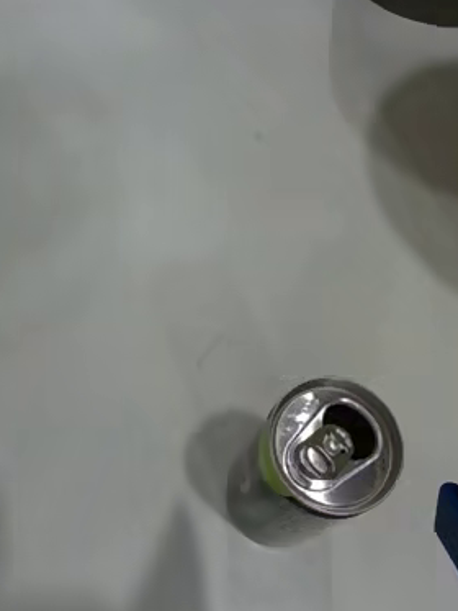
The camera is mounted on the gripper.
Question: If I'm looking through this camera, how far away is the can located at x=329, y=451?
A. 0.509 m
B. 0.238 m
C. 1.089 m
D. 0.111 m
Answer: B

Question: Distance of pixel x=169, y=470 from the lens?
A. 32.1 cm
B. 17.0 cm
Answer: A

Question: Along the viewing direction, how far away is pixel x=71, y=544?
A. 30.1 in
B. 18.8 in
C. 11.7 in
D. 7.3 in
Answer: C

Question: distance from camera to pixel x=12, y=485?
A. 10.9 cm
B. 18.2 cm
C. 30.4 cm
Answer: C

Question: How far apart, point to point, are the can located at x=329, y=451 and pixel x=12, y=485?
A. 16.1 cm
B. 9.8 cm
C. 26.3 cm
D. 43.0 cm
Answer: A

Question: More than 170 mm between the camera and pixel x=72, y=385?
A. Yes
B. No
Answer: A

